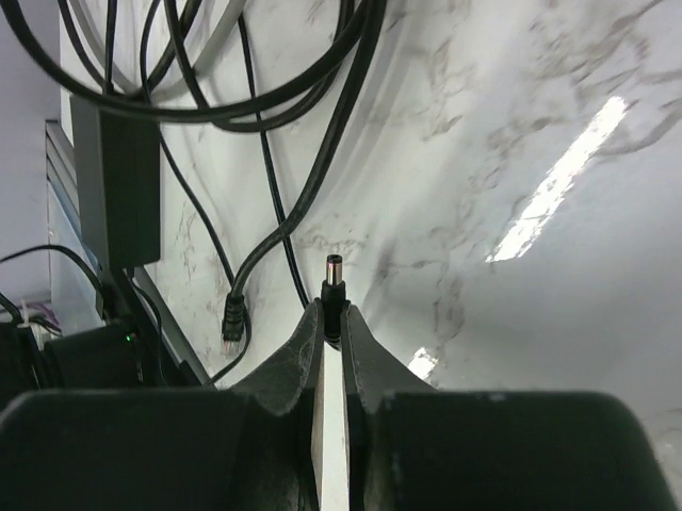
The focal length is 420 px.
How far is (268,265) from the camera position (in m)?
0.206

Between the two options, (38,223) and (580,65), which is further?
(38,223)

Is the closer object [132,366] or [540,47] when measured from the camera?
[540,47]

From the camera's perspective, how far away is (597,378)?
107mm

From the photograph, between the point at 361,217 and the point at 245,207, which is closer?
the point at 361,217

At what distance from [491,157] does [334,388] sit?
4.61 inches

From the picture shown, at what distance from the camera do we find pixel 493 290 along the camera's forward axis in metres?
0.123

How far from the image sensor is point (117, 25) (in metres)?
0.285

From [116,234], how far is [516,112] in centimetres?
25.6

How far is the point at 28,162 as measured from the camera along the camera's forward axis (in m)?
0.493

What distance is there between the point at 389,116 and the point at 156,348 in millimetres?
268

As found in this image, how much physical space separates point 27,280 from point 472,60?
681 mm

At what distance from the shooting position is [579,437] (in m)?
0.031

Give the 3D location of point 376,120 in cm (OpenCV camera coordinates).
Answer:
(1.3, -4.7, 14.3)

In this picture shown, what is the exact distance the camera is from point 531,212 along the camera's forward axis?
0.367ft

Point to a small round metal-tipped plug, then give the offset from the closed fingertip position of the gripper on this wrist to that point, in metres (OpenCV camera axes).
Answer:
(335, 275), offset (0.001, -0.015, -0.010)

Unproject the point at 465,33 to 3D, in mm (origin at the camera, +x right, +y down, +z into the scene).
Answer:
(35, -63, 116)

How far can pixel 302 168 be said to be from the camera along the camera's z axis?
0.573 feet

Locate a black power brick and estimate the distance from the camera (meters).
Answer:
(117, 182), 0.261 meters
